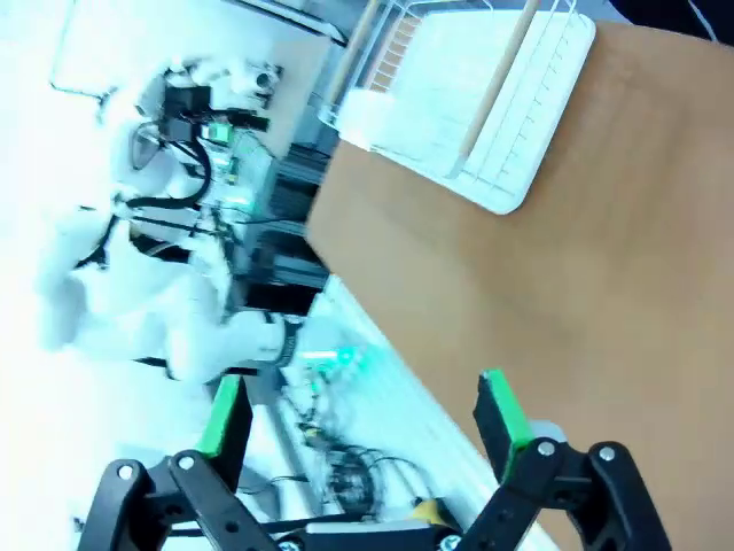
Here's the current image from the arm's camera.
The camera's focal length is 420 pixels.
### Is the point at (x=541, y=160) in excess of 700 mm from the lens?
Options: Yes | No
No

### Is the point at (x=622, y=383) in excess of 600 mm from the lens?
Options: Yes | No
No

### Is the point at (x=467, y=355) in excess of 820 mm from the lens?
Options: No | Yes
No

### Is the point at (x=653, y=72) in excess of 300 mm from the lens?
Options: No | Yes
Yes

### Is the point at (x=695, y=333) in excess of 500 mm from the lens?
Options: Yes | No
No

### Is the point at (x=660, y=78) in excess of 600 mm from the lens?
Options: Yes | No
No

